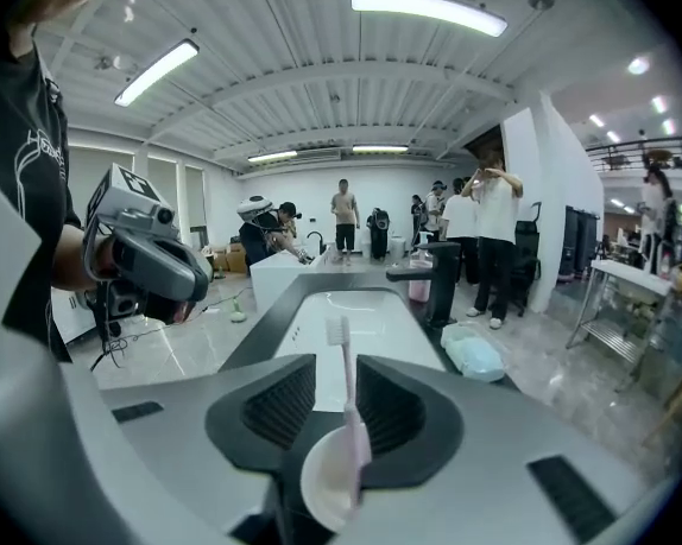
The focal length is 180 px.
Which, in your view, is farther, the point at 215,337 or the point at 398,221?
the point at 398,221

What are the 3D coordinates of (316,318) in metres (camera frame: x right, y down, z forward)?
(-0.062, 0.119, 0.448)

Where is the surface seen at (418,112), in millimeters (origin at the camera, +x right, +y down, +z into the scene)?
(1306, -2603, 2201)

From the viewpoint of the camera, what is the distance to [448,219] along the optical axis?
7.087 ft

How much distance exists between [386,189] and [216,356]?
454.0cm

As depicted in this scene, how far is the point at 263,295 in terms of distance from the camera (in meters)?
1.804

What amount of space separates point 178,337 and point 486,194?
3.412 m

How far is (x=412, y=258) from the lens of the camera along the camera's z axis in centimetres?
47.7

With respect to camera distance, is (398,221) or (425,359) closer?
(425,359)

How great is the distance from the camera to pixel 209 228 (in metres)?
3.657

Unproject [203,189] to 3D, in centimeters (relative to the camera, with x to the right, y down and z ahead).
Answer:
(-321.3, -195.2, 331.2)

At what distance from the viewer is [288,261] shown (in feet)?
6.026

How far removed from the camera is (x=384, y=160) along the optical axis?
3802 mm

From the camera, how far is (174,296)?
0.353ft

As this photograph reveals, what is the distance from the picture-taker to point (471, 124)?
2.083 m

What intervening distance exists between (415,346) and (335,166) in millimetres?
4592

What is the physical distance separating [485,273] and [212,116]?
415.6 centimetres

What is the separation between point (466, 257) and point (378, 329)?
2587mm

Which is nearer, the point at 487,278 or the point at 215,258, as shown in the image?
the point at 487,278

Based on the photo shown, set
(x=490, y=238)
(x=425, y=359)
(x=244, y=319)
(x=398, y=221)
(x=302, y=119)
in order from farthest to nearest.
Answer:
(x=398, y=221), (x=302, y=119), (x=244, y=319), (x=490, y=238), (x=425, y=359)

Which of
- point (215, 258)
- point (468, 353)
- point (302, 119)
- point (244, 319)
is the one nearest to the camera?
point (468, 353)

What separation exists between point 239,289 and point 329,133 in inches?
129.36

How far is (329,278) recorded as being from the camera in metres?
0.722
